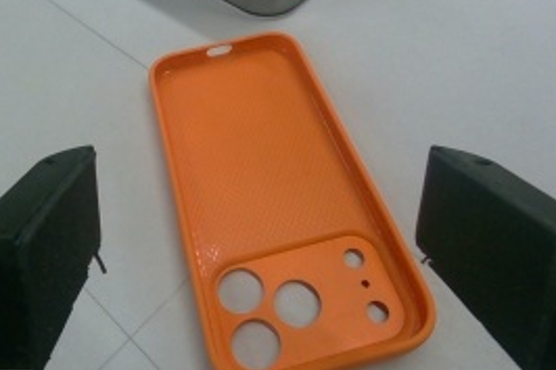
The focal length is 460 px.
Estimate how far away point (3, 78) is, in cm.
24.0
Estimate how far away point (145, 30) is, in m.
0.252
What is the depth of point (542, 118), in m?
0.202
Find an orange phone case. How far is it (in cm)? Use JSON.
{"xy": [276, 199], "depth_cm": 18.6}
